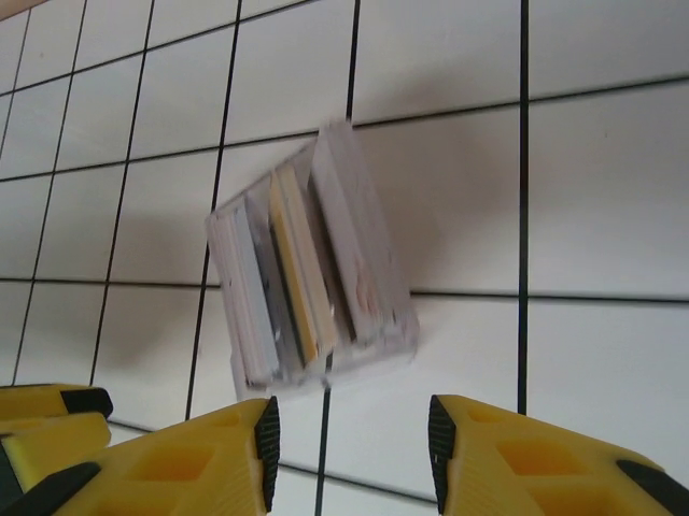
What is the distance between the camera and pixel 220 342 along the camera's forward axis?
273mm

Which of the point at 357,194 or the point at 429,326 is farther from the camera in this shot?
the point at 429,326

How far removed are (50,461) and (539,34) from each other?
0.974 feet

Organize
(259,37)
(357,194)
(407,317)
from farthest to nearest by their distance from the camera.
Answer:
1. (259,37)
2. (357,194)
3. (407,317)

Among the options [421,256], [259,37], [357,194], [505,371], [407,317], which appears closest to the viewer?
[407,317]

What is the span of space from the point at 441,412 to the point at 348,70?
0.783ft

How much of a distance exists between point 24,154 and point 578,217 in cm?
48.7

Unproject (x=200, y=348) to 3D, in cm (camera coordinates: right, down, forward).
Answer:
(-9.4, 5.7, 27.9)

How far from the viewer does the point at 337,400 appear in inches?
9.13

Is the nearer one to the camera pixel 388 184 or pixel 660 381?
pixel 660 381

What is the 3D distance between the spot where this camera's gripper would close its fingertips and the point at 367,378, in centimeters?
13.7

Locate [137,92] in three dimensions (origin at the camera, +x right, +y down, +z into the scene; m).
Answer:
(-0.175, -0.144, 0.356)

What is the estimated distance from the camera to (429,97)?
0.24 metres

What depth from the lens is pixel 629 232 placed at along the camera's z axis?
0.19m

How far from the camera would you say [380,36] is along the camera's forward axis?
0.26 m

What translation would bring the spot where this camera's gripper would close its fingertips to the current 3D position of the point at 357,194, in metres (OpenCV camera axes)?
(0.004, -0.062, 0.080)

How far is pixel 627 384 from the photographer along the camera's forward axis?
0.583ft

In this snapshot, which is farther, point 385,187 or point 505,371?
point 385,187

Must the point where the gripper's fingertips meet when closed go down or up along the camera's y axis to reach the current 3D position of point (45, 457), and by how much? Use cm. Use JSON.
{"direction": "down", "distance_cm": 4.1}

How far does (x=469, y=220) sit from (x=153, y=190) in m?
0.24

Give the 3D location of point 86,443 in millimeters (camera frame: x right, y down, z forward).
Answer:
(-110, 78, 180)

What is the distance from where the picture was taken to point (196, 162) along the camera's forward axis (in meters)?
0.31

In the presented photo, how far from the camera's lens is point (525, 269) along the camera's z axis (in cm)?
20.3

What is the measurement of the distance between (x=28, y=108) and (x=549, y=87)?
48.0 cm

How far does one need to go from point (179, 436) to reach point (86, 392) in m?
0.19

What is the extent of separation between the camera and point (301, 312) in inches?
7.01

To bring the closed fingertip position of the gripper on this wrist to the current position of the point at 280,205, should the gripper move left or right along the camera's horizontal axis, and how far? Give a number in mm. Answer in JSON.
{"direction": "left", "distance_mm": 31}
